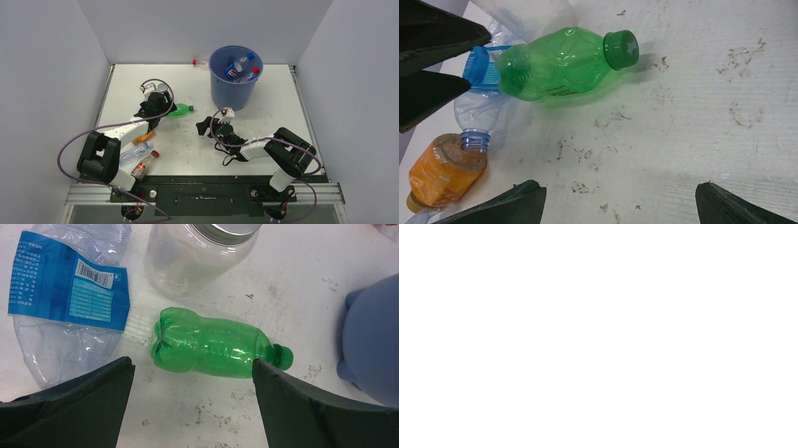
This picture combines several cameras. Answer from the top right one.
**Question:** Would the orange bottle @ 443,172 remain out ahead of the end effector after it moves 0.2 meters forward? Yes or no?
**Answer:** No

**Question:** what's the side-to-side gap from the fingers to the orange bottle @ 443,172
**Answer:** Left 0.204 meters

